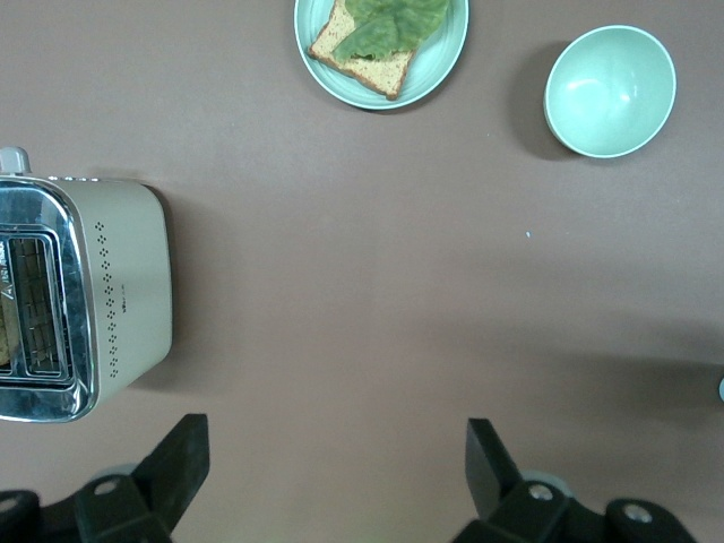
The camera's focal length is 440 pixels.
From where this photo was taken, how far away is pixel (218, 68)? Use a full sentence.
From where the picture was taken, pixel (218, 68) is about 54.0 centimeters away.
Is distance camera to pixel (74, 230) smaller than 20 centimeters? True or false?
false
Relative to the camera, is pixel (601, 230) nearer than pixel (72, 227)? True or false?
false
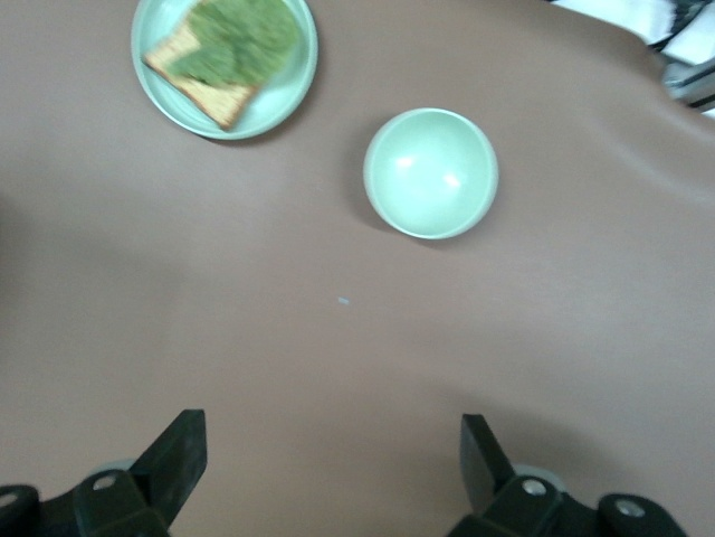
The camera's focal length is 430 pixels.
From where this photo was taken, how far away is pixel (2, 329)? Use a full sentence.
From where the picture was taken, pixel (2, 329) is about 51.0 centimeters away.
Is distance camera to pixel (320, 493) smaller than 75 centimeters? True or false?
true
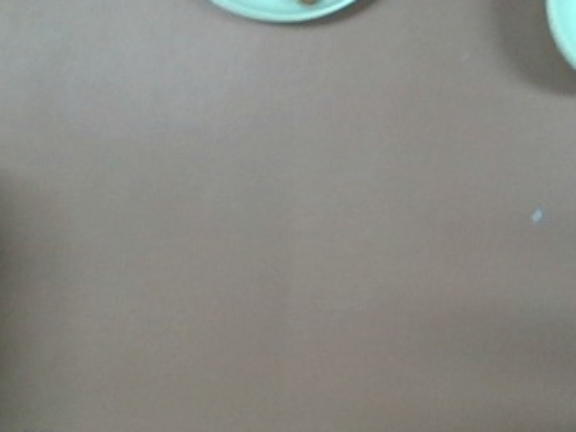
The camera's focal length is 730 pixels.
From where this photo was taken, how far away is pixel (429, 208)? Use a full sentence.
From where the picture was taken, pixel (429, 208) is about 56.1 centimeters away.
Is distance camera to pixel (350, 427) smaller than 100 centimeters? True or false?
true
